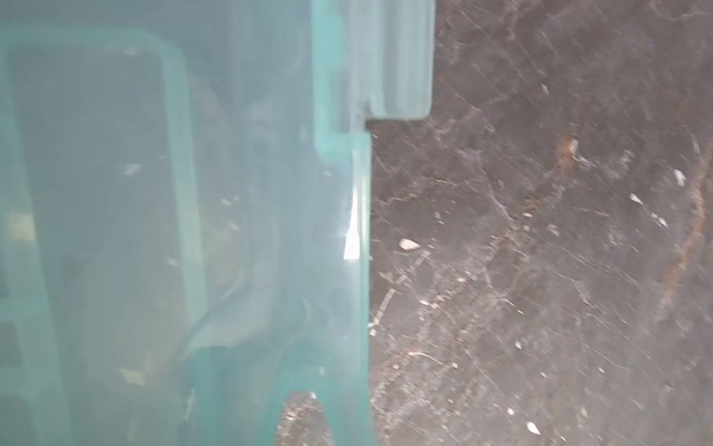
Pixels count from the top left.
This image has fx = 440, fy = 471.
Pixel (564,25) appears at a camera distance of 285 mm.
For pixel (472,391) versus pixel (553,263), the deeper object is pixel (553,263).
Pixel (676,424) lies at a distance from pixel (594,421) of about 60 mm.
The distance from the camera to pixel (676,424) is 231 mm.
